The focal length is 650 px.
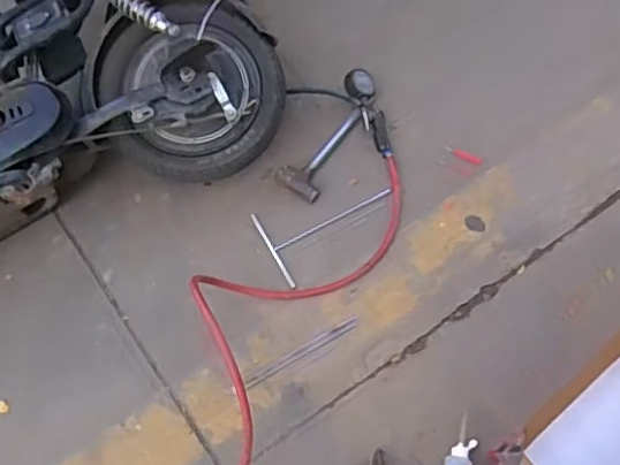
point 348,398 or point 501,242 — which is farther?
point 501,242

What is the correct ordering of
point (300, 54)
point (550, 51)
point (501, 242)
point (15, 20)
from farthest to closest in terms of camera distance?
point (300, 54) → point (550, 51) → point (501, 242) → point (15, 20)

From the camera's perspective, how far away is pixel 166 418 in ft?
3.998

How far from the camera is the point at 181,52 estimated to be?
120.0cm

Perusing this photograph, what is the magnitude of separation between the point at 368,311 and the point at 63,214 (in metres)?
0.662

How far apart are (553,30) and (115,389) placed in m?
1.259

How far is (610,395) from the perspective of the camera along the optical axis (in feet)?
4.088

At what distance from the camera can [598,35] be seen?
152.6 cm

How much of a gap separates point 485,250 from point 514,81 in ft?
1.475

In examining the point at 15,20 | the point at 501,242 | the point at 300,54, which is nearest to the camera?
the point at 15,20

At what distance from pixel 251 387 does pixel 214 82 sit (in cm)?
57.4

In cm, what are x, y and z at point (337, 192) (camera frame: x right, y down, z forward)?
(5.7, -8.3, 137.1)

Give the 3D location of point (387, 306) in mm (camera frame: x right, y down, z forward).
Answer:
(156, 149, 1312)

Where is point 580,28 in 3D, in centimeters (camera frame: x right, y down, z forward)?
(63.2, -47.8, 153.0)

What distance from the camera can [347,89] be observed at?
142.2cm

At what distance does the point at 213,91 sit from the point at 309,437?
0.666 metres

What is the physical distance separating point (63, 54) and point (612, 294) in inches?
48.84

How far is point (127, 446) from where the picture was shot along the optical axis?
1204 millimetres

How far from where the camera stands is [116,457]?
1.199 meters

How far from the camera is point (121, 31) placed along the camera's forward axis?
1.258 metres

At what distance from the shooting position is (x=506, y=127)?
146.6 cm

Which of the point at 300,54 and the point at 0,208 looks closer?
the point at 0,208
